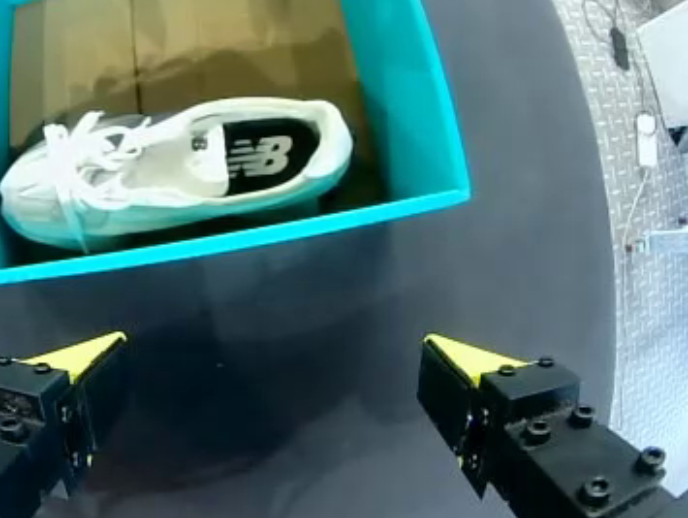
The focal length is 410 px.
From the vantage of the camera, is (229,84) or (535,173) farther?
(535,173)

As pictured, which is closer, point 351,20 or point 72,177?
point 72,177

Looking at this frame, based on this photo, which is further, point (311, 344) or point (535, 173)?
point (535, 173)

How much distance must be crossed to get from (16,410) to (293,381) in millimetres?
323

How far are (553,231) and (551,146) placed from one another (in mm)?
98

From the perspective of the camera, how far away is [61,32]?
284mm

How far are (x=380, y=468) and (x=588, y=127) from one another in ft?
1.54

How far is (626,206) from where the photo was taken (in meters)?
1.46

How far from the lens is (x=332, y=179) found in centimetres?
26.3

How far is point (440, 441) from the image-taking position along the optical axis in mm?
413

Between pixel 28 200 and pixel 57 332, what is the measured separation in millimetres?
143

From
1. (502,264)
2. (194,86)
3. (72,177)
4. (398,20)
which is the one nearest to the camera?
(72,177)

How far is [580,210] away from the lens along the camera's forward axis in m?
0.44

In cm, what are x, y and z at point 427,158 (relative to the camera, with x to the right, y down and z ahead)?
(6.0, -6.9, 27.6)

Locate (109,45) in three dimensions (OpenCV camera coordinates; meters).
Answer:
(-0.219, -0.199, 0.300)

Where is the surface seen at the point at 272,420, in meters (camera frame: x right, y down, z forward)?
(-0.063, 0.157, 0.368)

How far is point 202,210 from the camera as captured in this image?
24.6cm

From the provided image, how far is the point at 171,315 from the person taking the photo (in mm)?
340

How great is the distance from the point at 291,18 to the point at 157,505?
52.2 centimetres

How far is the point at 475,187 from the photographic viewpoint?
1.319ft

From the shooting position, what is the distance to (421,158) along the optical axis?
0.28 meters

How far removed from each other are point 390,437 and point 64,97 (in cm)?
46.7

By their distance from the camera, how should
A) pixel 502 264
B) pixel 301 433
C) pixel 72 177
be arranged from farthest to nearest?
pixel 502 264
pixel 301 433
pixel 72 177
